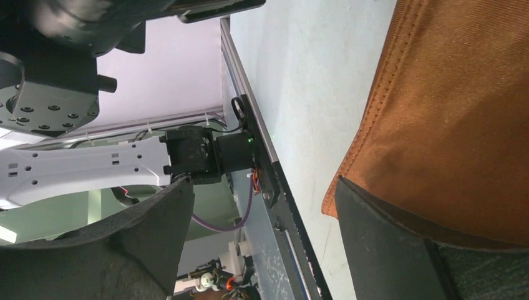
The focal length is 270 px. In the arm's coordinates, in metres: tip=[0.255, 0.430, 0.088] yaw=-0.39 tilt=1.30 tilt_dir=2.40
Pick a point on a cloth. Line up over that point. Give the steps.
Cloth: at (438, 157)
Going straight down, the gripper lands at: (357, 163)
Gap right in the picture ≈ 0.042 m
Gap up in the picture ≈ 0.029 m
Picture right, in the arm's axes = (cos(yaw), sin(yaw)) = (cos(-0.39), sin(-0.39)) = (0.925, -0.380)
Picture up, in the arm's axes = (-sin(yaw), cos(yaw)) = (0.380, 0.925)
Move = gap right × picture right + gap up × picture up = 0.042 × (0.925, -0.380) + 0.029 × (0.380, 0.925) = (0.050, 0.011) m
Goal = tip + move = (0.255, 0.430) + (0.050, 0.011) = (0.305, 0.441) m
Distance to move = √(0.050² + 0.011²) = 0.051 m
Already lined up (within 0.02 m)? 0.051 ≥ 0.02, so no
